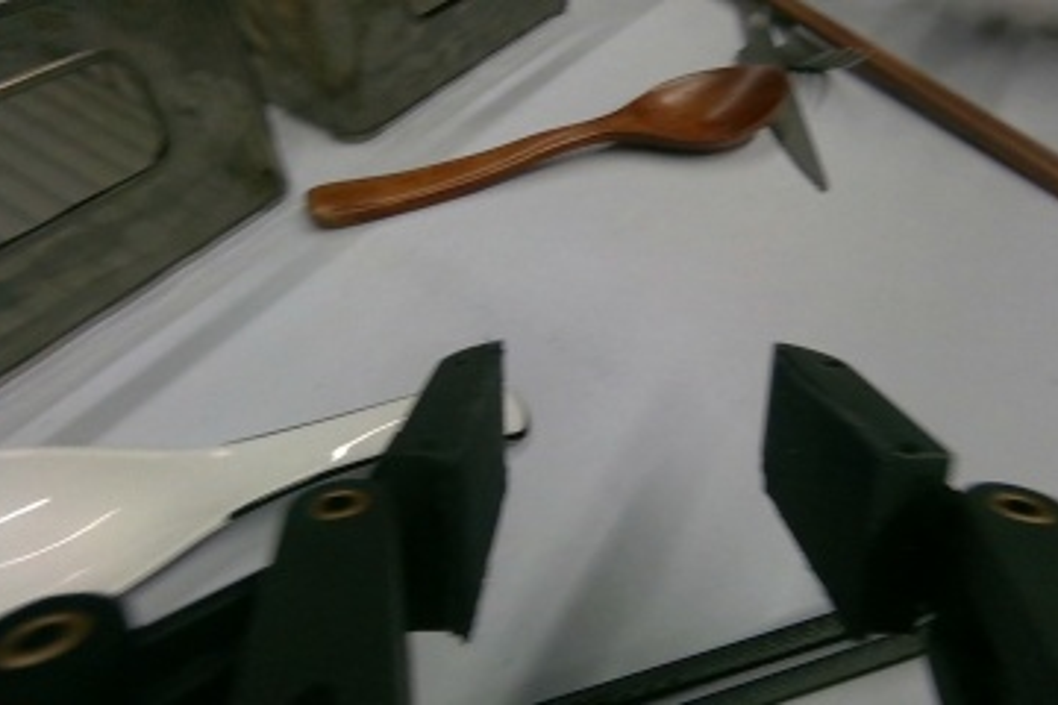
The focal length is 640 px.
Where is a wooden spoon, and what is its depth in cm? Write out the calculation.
Location: (700, 113)
Endpoints: (309, 192), (781, 96)
Size in the image = sqrt((781 - 309)**2 + (192 - 96)**2) = 482 px
Physical size ~ 17.1 cm
Distance = focal length * physical size / size in the image = 640 * 17.1 / 482 = 22.7 cm
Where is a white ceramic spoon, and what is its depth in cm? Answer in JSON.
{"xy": [77, 515], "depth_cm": 12.7}
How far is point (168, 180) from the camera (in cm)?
16.9
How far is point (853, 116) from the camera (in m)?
0.269
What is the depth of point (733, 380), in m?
0.176
